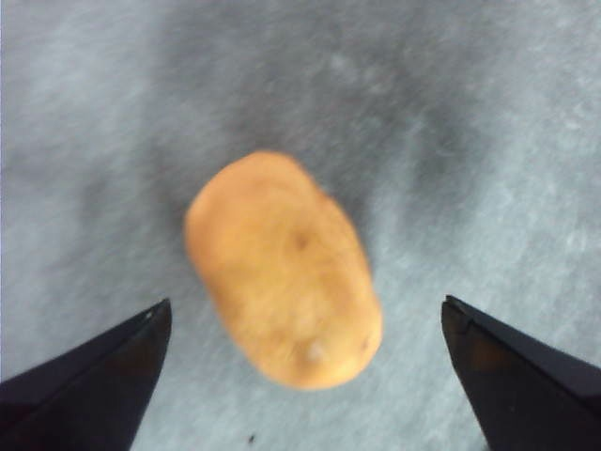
Before I go further, how long is the potato at column 274, row 249? 8.9 centimetres
Looking at the potato at column 274, row 249, how wide is it? 5.6 centimetres
I'd like the distance from the camera to the potato at column 274, row 249. 13.6 centimetres
